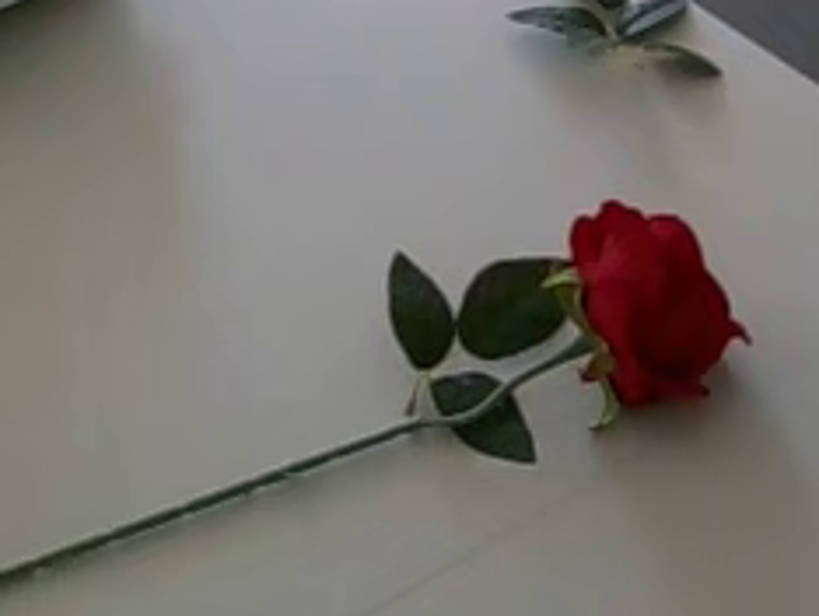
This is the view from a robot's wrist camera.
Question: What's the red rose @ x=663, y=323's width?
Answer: 2.1 inches

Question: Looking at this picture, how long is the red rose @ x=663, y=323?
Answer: 3.5 inches

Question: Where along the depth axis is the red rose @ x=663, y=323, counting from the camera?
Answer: 22.3 inches

